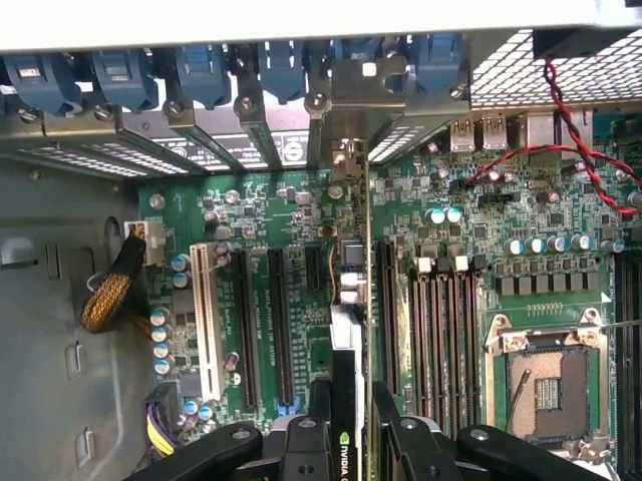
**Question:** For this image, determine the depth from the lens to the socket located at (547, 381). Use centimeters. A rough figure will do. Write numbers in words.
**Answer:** twenty-four centimetres

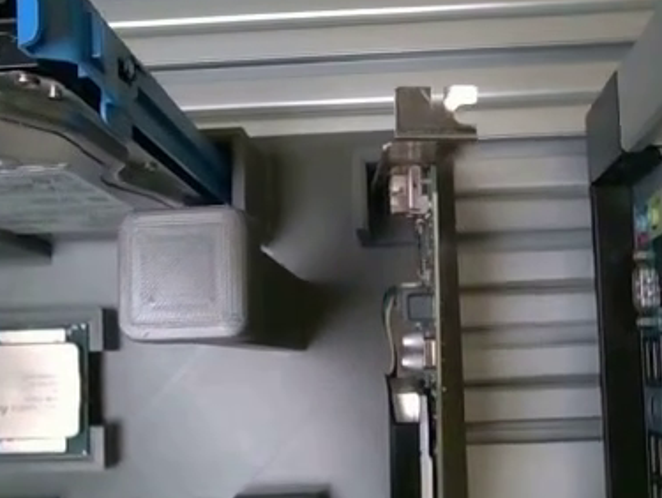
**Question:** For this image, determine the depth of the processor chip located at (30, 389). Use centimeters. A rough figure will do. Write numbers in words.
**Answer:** twenty-eight centimetres

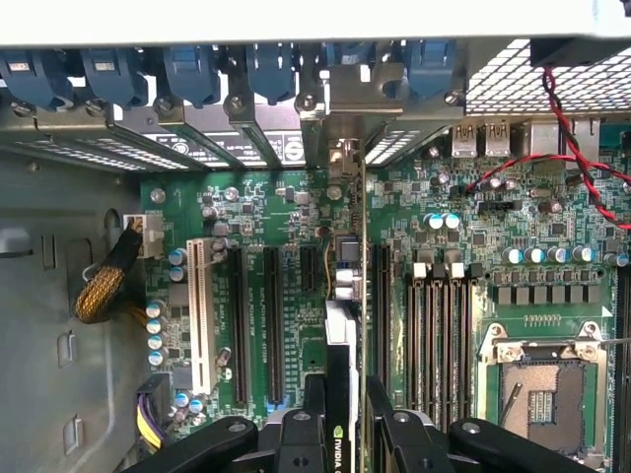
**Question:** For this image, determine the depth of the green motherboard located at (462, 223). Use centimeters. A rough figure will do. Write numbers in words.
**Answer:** twenty-two centimetres

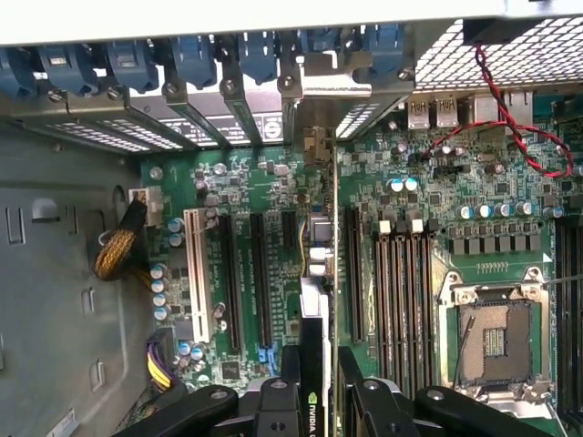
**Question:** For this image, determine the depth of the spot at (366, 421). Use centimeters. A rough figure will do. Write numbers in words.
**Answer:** eight centimetres

